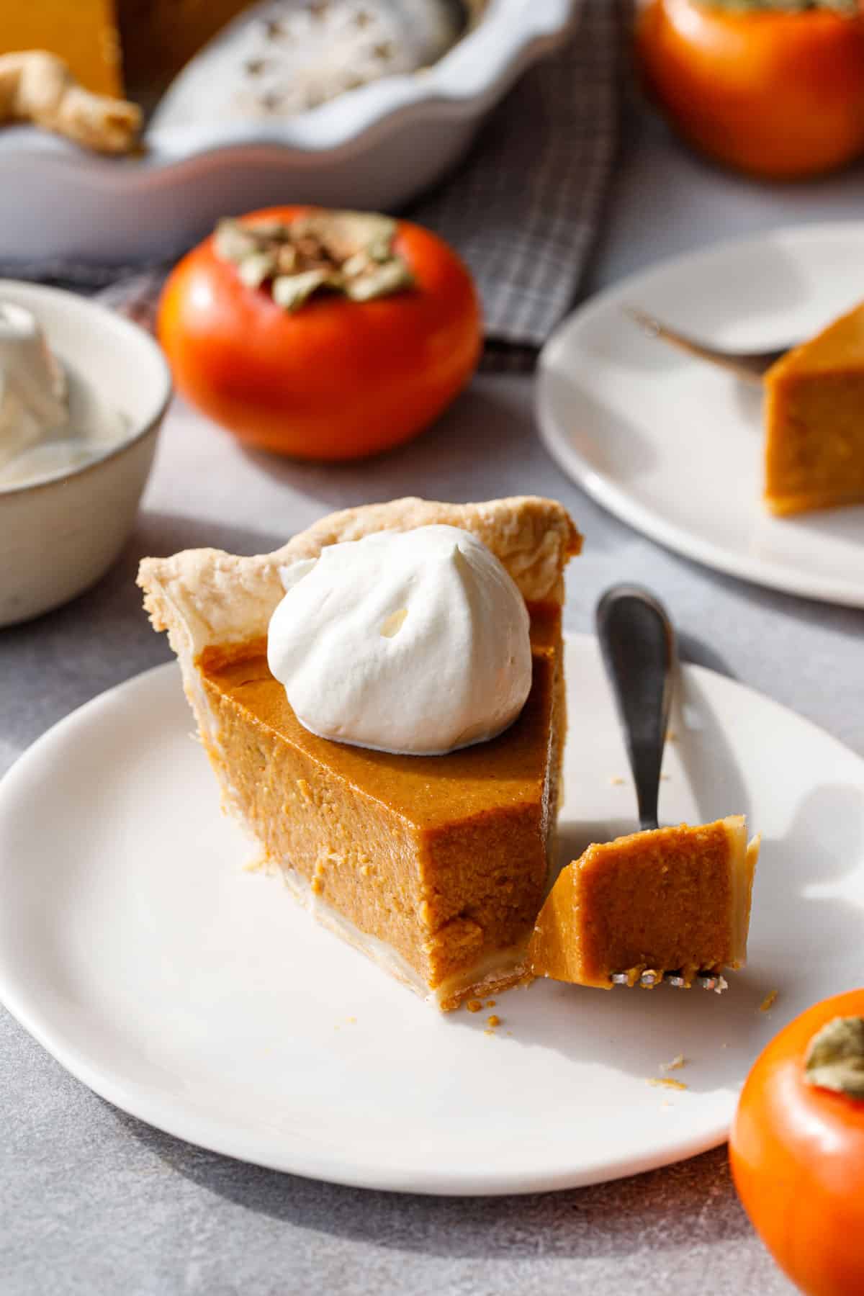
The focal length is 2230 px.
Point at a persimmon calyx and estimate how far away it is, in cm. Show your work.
Pixel: (315, 255)
Edge pixels: (214, 248), (406, 263)
Size in pixels = sqrt((406 - 214)**2 + (263 - 248)**2) = 193 px
Physical size ~ 5.1 cm
Distance from the camera = focal length * physical size / size in pixels = 2230 * 5.1 / 193 = 58.9 cm
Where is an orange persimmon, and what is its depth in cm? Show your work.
Pixel: (322, 349)
Edge pixels: (165, 349), (478, 349)
Size in pixels = 478 - 165 = 313 px
Physical size ~ 8.3 cm
Distance from the camera = focal length * physical size / size in pixels = 2230 * 8.3 / 313 = 59.1 cm
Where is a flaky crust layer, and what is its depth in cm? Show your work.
Pixel: (258, 585)
Edge pixels: (145, 600), (569, 523)
Size in pixels = sqrt((569 - 145)**2 + (600 - 523)**2) = 431 px
Physical size ~ 8.9 cm
Distance from the camera = focal length * physical size / size in pixels = 2230 * 8.9 / 431 = 46.0 cm
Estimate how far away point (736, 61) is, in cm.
71.3
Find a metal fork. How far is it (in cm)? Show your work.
Pixel: (643, 713)
Edge pixels: (627, 585), (674, 985)
Size in pixels = sqrt((674 - 627)**2 + (985 - 585)**2) = 403 px
Physical size ~ 9.0 cm
Distance from the camera = focal length * physical size / size in pixels = 2230 * 9.0 / 403 = 49.8 cm
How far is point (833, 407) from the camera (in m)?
0.588
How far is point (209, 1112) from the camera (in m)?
0.400
